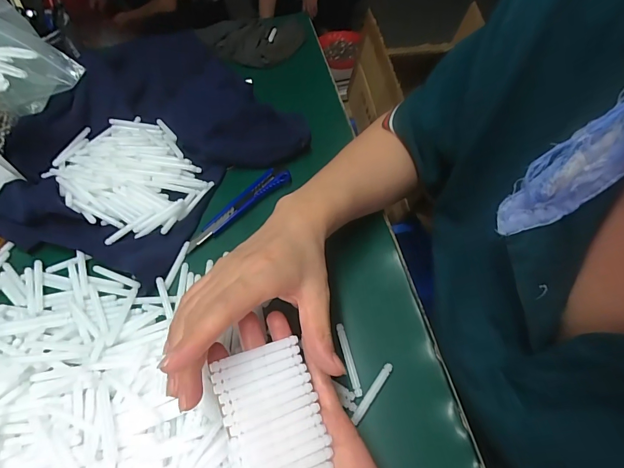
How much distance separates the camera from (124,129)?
0.44 m

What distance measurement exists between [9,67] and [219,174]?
22.8cm

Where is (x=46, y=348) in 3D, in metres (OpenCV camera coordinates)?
(-0.217, 0.094, 0.307)

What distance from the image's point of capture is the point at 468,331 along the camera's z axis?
0.892ft

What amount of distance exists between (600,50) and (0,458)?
1.434 ft

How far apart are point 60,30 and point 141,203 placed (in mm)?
255

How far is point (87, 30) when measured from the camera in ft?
4.03

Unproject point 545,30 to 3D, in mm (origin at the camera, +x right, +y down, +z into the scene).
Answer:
(124, -108, 201)

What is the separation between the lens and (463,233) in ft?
0.87

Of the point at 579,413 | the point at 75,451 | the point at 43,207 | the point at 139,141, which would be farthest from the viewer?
the point at 139,141

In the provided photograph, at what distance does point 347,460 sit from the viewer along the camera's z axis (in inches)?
8.78

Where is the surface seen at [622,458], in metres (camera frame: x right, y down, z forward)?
(0.148, 0.107, 0.181)

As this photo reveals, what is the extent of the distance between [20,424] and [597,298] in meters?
0.39

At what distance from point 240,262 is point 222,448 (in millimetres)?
133

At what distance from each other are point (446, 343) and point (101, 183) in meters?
0.37

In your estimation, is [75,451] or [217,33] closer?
[75,451]

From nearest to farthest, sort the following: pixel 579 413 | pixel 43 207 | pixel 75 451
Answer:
1. pixel 579 413
2. pixel 75 451
3. pixel 43 207

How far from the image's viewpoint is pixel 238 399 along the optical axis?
223mm

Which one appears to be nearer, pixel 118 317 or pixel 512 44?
pixel 512 44

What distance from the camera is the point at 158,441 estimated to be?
268mm

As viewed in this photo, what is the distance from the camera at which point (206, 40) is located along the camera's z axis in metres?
0.55

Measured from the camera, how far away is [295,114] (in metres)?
0.46

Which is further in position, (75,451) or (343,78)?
(343,78)
